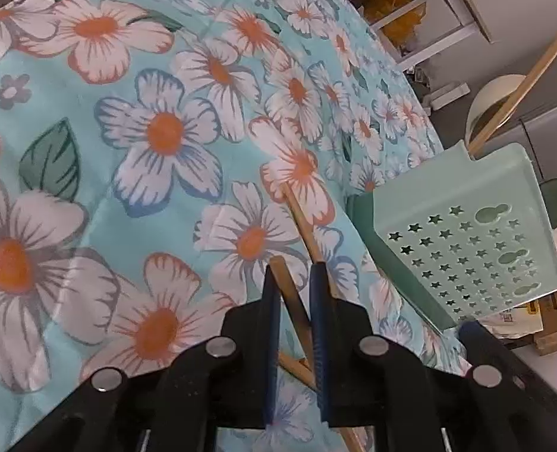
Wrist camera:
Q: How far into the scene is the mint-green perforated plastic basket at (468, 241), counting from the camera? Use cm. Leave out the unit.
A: 24
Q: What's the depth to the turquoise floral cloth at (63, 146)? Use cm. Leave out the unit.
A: 11
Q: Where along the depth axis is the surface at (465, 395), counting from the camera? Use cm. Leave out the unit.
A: 7
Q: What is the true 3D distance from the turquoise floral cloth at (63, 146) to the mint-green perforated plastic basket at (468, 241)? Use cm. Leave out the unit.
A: 25
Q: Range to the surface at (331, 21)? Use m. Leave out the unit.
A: 0.34
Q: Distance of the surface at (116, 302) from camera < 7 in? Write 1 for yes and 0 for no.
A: 1
